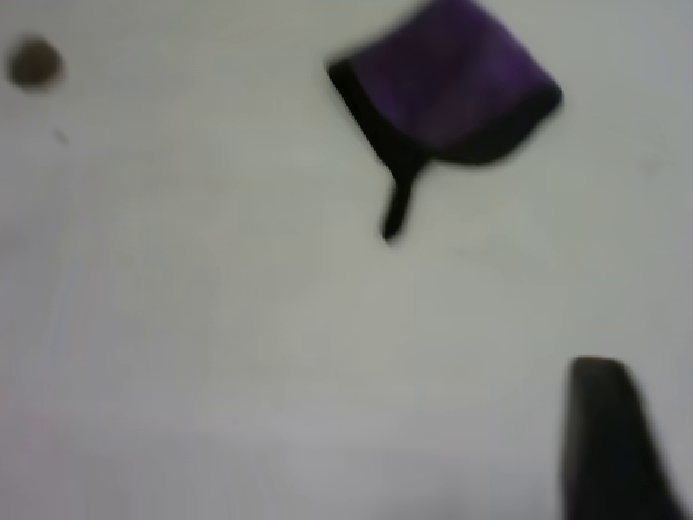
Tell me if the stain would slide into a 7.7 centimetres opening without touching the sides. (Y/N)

Y

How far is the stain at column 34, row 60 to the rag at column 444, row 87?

Measured point to point, the stain and the rag are 26.3 centimetres apart.

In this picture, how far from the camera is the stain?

The camera sees the stain at a depth of 57.7 centimetres.

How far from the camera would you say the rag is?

The camera is separated from the rag by 57.4 centimetres.

